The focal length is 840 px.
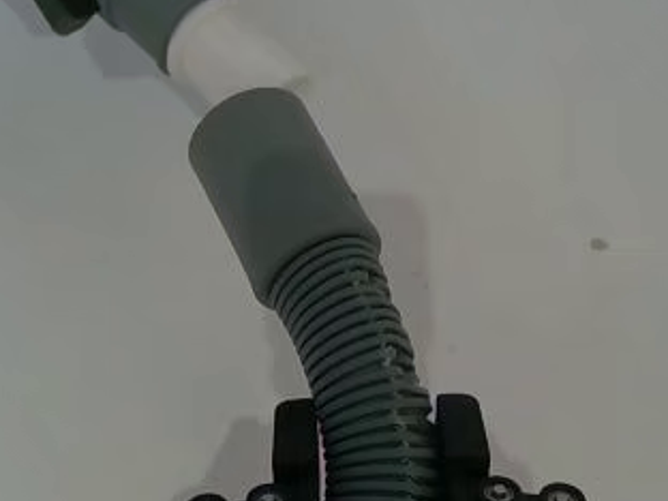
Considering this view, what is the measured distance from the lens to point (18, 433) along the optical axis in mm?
198

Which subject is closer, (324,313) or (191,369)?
(324,313)

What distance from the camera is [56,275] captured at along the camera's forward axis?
0.23m

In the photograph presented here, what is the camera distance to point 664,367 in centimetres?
23.0

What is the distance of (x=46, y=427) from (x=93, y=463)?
0.57 inches

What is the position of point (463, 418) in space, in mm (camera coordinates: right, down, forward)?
(24, 31, 154)

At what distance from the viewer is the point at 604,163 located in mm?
261

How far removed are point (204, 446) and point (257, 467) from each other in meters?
0.01

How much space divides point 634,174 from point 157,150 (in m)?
0.14

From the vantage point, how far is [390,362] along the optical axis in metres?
0.15

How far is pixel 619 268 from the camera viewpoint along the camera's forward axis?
24.4 centimetres

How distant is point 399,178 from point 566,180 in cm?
5.1

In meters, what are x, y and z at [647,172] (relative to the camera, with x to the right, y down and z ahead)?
(0.096, -0.024, 0.260)

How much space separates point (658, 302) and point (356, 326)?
0.12 metres

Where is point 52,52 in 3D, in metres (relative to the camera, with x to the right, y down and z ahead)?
(-0.085, -0.059, 0.261)

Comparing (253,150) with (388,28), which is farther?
(388,28)

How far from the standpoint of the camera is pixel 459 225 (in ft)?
0.81

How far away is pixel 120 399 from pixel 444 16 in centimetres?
16.3

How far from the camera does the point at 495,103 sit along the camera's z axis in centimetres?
26.8

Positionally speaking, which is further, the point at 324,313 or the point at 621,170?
the point at 621,170

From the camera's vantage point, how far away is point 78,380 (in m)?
0.21
